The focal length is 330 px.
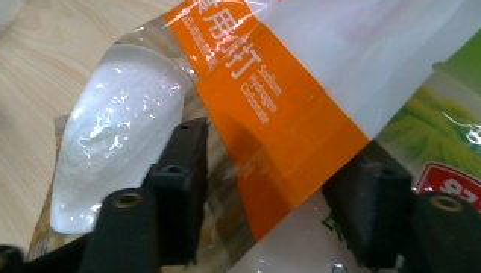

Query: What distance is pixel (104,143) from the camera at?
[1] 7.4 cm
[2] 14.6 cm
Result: [2] 14.6 cm
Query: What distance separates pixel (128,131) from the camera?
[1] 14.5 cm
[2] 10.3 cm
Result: [1] 14.5 cm
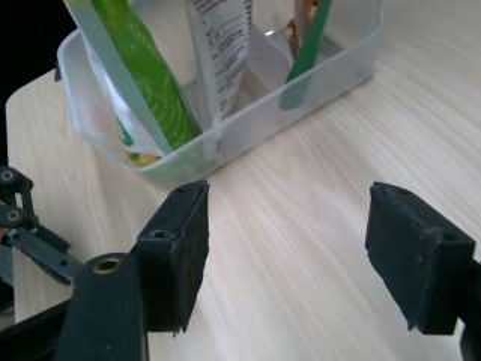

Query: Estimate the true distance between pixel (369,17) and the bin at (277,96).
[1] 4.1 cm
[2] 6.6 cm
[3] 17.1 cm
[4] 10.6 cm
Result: [4] 10.6 cm
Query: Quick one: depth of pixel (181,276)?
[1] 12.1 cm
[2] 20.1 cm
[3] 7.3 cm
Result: [3] 7.3 cm
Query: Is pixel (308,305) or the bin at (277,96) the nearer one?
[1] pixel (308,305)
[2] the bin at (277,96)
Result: [1] pixel (308,305)
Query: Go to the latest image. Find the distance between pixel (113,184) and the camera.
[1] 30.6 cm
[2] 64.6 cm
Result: [1] 30.6 cm
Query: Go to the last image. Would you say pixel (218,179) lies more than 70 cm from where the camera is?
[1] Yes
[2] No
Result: [2] No
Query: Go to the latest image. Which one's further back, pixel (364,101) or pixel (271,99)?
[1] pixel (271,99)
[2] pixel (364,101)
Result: [2] pixel (364,101)
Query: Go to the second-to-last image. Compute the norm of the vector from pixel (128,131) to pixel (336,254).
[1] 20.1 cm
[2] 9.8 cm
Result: [2] 9.8 cm
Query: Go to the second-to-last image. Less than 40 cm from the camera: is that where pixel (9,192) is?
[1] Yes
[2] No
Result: [1] Yes
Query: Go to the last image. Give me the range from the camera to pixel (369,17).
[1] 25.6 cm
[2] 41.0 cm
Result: [1] 25.6 cm
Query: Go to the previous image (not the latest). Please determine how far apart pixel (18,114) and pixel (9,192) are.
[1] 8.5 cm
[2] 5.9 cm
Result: [2] 5.9 cm
